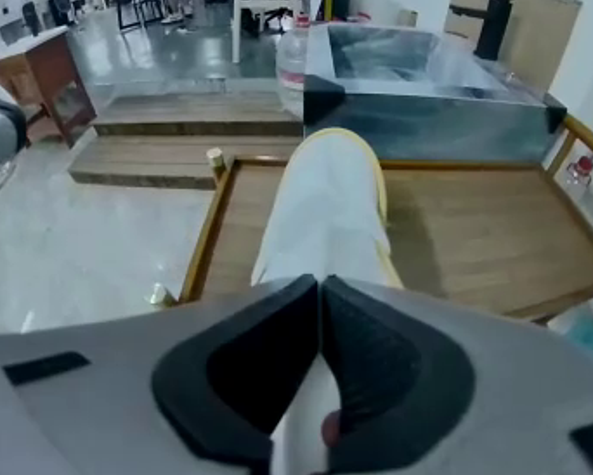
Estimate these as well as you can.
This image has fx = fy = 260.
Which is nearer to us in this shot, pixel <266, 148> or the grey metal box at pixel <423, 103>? grey metal box at pixel <423, 103>
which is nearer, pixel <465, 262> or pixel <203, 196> pixel <465, 262>
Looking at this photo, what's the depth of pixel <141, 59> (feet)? 6.0
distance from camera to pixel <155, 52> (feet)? 6.2
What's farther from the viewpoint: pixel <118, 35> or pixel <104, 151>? pixel <118, 35>
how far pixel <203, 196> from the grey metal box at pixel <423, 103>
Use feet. 3.9
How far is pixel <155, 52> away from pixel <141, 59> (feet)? 0.5
